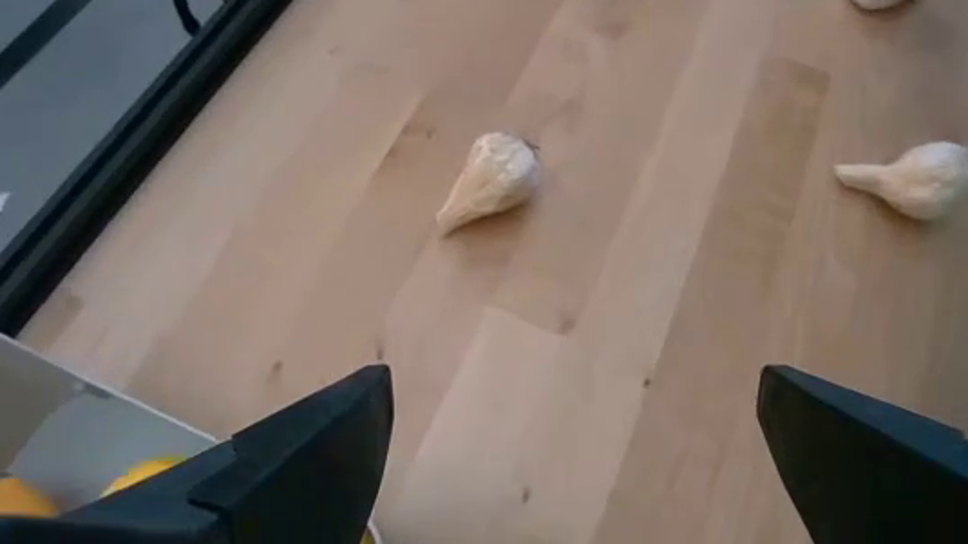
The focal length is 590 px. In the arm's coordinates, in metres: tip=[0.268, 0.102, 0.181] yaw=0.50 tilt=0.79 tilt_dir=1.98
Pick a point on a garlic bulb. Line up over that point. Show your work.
Garlic bulb: at (927, 179)
Going straight down, the gripper lands at: (513, 508)
Offset right in the image ~ 0.230 m
Offset up in the image ~ 0.172 m
Image right, in the arm's axes = (cos(yaw), sin(yaw)) = (cos(0.50), sin(0.50)) = (0.878, 0.479)
Image up, in the arm's axes = (-sin(yaw), cos(yaw)) = (-0.479, 0.878)
Move = offset right * image right + offset up * image up = 0.230 * (0.878, 0.479) + 0.172 * (-0.479, 0.878) = (0.120, 0.261) m
New position = tip + move = (0.268, 0.102) + (0.120, 0.261) = (0.388, 0.363) m
Distance to move = sqrt(0.120**2 + 0.261**2) = 0.287 m
Lined up already (within 0.02 m)? 0.287 >= 0.02, so no
